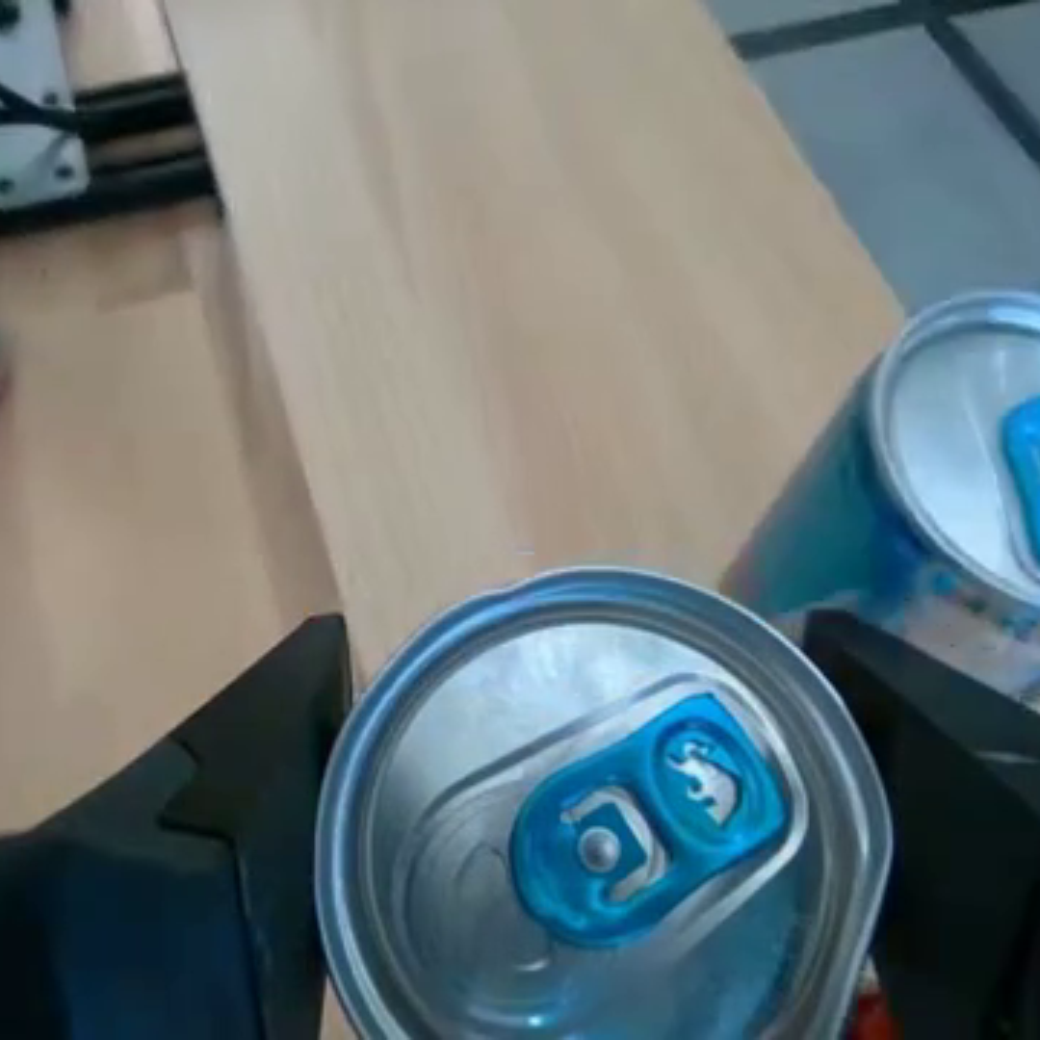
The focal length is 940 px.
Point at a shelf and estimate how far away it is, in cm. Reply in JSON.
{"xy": [463, 322], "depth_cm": 28.6}
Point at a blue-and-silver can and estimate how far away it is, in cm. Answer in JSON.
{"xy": [602, 824], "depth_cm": 7.7}
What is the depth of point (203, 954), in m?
0.065
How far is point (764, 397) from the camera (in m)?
0.277
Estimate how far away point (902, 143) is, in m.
1.681
